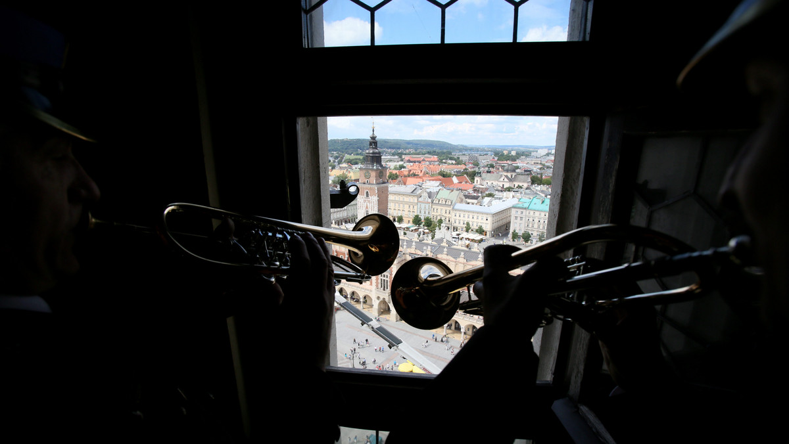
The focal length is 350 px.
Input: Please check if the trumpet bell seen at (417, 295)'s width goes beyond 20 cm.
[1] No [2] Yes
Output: 1
